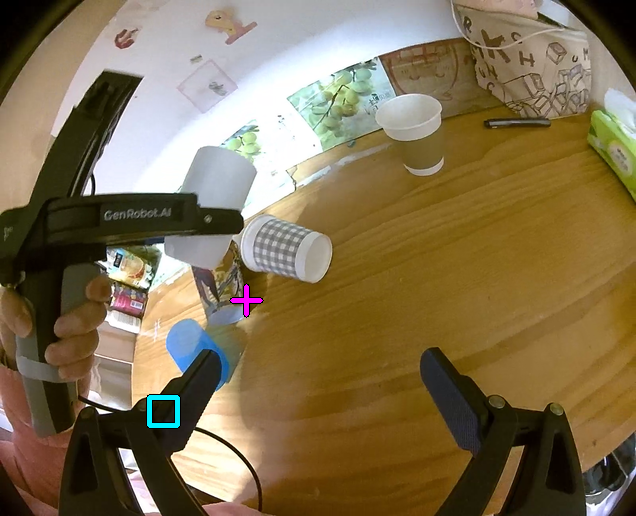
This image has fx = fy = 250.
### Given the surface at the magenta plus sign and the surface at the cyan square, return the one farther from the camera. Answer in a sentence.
Depth comparison of the surface at the magenta plus sign and the surface at the cyan square: the farther is the surface at the magenta plus sign.

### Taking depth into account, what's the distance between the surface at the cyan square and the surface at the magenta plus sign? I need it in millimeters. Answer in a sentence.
The estimated distance from the surface at the magenta plus sign to the surface at the cyan square is 271 mm.

